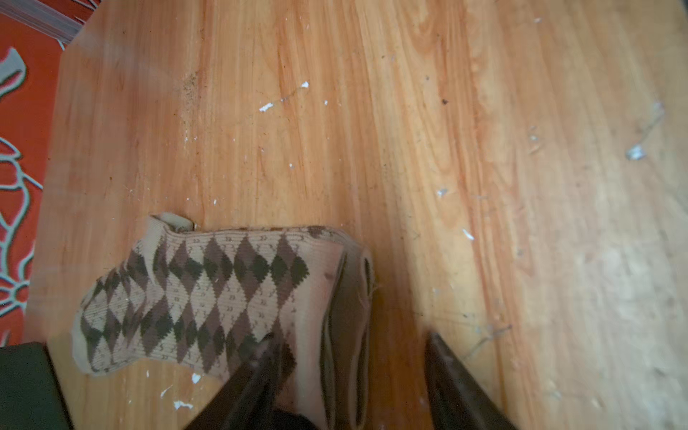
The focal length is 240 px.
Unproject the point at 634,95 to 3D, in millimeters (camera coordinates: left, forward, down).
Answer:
(-93, 78, -34)

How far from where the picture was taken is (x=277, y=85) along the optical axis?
0.524 feet

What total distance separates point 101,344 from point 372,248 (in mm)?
273

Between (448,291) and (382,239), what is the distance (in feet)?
0.11

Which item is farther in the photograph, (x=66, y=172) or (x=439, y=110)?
(x=66, y=172)

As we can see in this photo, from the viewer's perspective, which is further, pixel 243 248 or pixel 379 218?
pixel 243 248

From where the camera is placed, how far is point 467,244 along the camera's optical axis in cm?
9.6

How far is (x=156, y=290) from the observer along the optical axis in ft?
0.60

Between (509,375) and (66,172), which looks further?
(66,172)

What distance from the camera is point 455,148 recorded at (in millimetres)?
102

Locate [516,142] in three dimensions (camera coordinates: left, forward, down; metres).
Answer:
(-0.064, 0.092, -0.023)

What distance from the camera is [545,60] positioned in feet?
0.30

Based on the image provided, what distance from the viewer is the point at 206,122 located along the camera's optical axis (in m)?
0.20

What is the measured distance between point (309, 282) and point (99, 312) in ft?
0.81

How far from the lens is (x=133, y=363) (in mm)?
207

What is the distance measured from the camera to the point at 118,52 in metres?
0.31

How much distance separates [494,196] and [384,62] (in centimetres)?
8.1

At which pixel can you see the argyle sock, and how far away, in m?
(208, 290), 0.153 m
